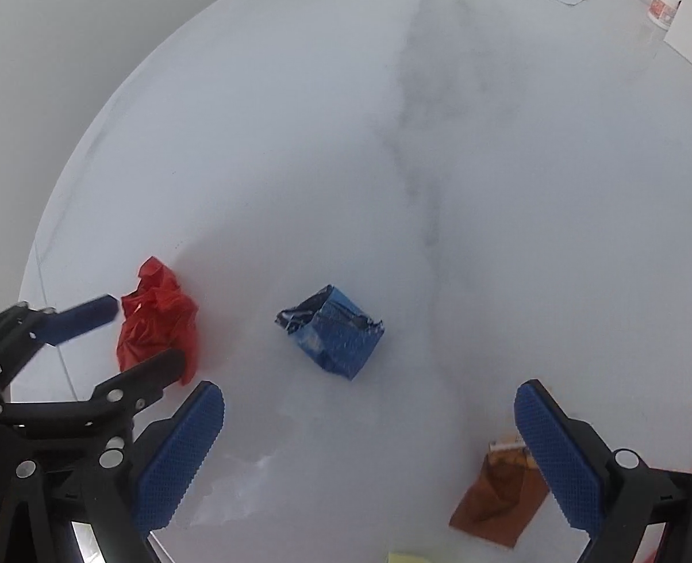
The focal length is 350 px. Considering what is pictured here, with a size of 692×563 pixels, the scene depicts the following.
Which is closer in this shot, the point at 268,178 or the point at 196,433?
the point at 196,433

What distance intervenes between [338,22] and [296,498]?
378mm

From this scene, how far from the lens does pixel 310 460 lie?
0.168m

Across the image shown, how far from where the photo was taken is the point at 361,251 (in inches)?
7.73

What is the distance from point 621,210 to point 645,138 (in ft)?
0.278

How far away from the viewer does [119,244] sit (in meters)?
0.238

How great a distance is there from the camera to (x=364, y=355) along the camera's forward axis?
0.150 meters

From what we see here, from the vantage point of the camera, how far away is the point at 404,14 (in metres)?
0.262

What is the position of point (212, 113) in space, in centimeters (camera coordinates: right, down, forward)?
(-11.3, -14.0, 26.0)

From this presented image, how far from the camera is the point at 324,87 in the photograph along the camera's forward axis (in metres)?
0.243

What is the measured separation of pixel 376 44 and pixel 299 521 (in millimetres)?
345

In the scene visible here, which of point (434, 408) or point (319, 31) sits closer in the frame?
point (434, 408)

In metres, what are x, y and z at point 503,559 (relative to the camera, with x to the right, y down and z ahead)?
(0.080, 0.147, 0.130)

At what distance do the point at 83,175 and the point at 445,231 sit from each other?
0.352m

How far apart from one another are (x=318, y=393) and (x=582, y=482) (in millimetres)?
138

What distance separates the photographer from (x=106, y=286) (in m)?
0.230

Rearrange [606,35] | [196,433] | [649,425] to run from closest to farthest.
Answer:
[196,433]
[649,425]
[606,35]

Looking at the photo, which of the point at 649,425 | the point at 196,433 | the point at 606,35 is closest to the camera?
the point at 196,433

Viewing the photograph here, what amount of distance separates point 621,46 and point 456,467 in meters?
0.400

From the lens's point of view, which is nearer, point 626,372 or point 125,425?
point 125,425

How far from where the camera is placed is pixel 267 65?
0.267 metres

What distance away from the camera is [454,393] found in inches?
6.47

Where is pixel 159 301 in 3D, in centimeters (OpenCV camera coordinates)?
(-9.8, 1.0, 16.7)
